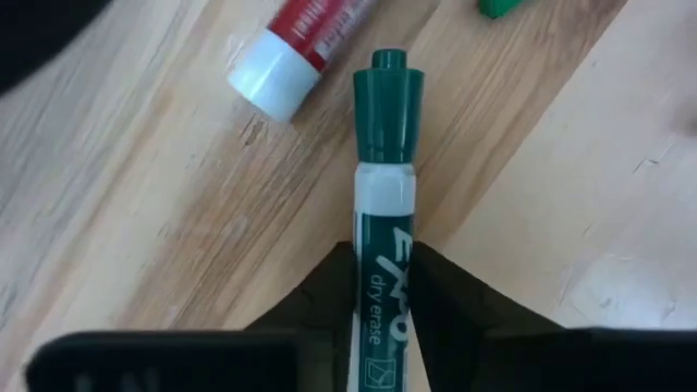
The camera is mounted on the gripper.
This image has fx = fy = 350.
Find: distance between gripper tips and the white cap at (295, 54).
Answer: approximately 6.4 centimeters
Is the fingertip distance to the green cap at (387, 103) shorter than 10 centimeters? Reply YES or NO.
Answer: YES
